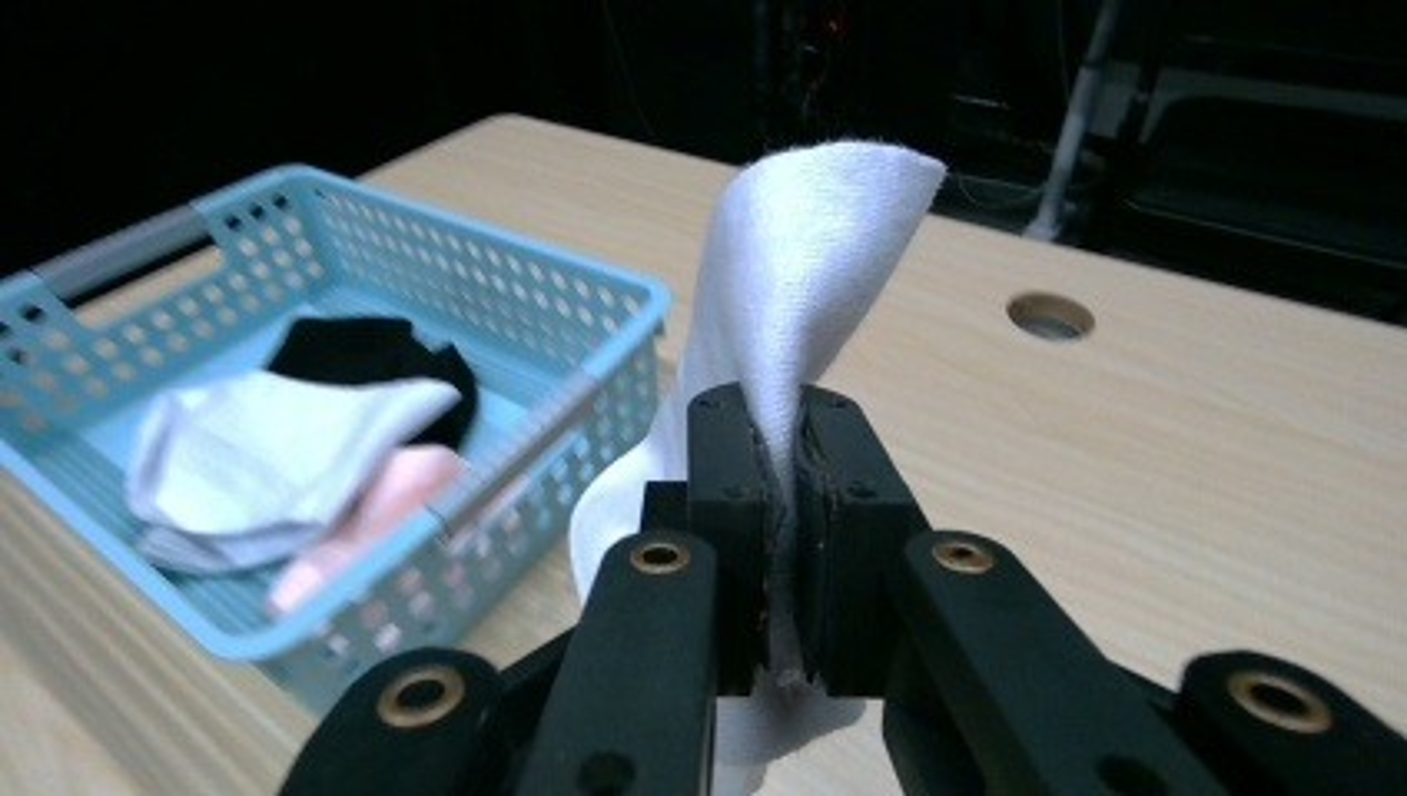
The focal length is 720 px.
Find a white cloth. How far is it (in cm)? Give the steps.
Location: (260, 449)
Endpoints: (126, 497), (420, 430)
Span in the image = √((420 − 126)² + (497 − 430)²) = 302 px
Physical span ≈ 13.1 cm
Depth = focal length × physical span / span in the image = 720 × 13.1 / 302 = 31.2 cm
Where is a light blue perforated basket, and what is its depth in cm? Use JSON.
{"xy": [333, 250], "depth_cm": 46.1}
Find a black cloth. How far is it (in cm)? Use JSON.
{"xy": [350, 353], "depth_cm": 40.4}
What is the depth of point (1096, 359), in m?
0.396
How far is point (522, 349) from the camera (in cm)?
40.4
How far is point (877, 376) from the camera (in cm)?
39.5
